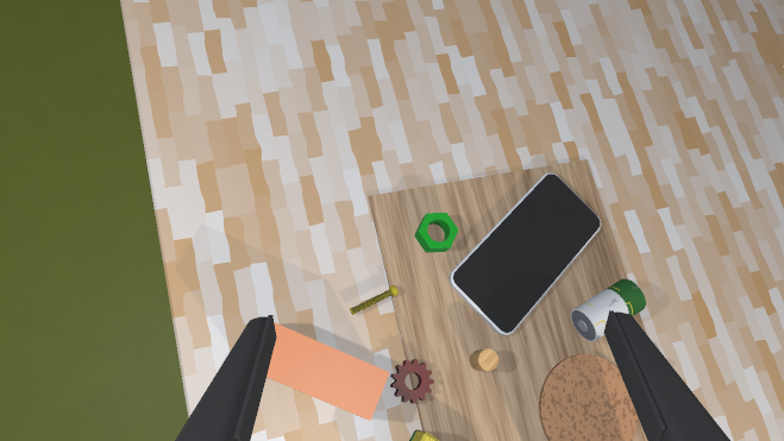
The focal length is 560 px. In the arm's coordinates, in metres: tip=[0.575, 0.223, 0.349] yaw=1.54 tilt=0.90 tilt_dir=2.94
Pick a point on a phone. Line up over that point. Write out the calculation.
Phone: pixel (525, 253)
Spot straight below the gripper: (334, 361)
Error right in the picture ~ 0.174 m
Error up in the picture ~ 0.095 m
Picture right, in the arm's axes = (cos(yaw), sin(yaw)) = (cos(1.54), sin(1.54)) = (0.031, 1.000)
Picture up, in the arm's axes = (-sin(yaw), cos(yaw)) = (-1.000, 0.031)
Move = error right * picture right + error up * picture up = 0.174 * (0.031, 1.000) + 0.095 * (-1.000, 0.031) = (-0.090, 0.177) m
Goal = tip + move = (0.575, 0.223) + (-0.090, 0.177) = (0.485, 0.400) m
Length of the move = sqrt((-0.090)**2 + 0.177**2) = 0.199 m
Lined up before the move (within 0.02 m)? 0.199 >= 0.02, so no
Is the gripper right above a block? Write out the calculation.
Block: pixel (326, 373)
Spot straight below the gripper: (334, 361)
Error right in the picture ~ -0.006 m
Error up in the picture ~ -0.009 m
Picture right, in the arm's axes = (cos(yaw), sin(yaw)) = (cos(1.54), sin(1.54)) = (0.031, 1.000)
Picture up, in the arm's axes = (-sin(yaw), cos(yaw)) = (-1.000, 0.031)
Move = error right * picture right + error up * picture up = -0.006 * (0.031, 1.000) + (-0.009) * (-1.000, 0.031) = (0.009, -0.006) m
Goal = tip + move = (0.575, 0.223) + (0.009, -0.006) = (0.584, 0.217) m
Length of the move = sqrt(0.009**2 + (-0.006)**2) = 0.011 m
Lined up (within 0.02 m)? 0.011 < 0.02, so yes
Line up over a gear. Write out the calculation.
Gear: pixel (401, 380)
Spot straight below the gripper: (334, 361)
Error right in the picture ~ 0.056 m
Error up in the picture ~ -0.015 m
Picture right, in the arm's axes = (cos(yaw), sin(yaw)) = (cos(1.54), sin(1.54)) = (0.031, 1.000)
Picture up, in the arm's axes = (-sin(yaw), cos(yaw)) = (-1.000, 0.031)
Move = error right * picture right + error up * picture up = 0.056 * (0.031, 1.000) + (-0.015) * (-1.000, 0.031) = (0.017, 0.056) m
Goal = tip + move = (0.575, 0.223) + (0.017, 0.056) = (0.592, 0.279) m
Length of the move = sqrt(0.017**2 + 0.056**2) = 0.059 m
Lined up before the move (within 0.02 m)? 0.059 >= 0.02, so no
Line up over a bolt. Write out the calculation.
Bolt: pixel (375, 300)
Spot straight below the gripper: (334, 361)
Error right in the picture ~ 0.034 m
Error up in the picture ~ 0.050 m
Picture right, in the arm's axes = (cos(yaw), sin(yaw)) = (cos(1.54), sin(1.54)) = (0.031, 1.000)
Picture up, in the arm's axes = (-sin(yaw), cos(yaw)) = (-1.000, 0.031)
Move = error right * picture right + error up * picture up = 0.034 * (0.031, 1.000) + 0.050 * (-1.000, 0.031) = (-0.049, 0.036) m
Goal = tip + move = (0.575, 0.223) + (-0.049, 0.036) = (0.526, 0.259) m
Length of the move = sqrt((-0.049)**2 + 0.036**2) = 0.061 m
Lined up before the move (within 0.02 m)? 0.061 >= 0.02, so no
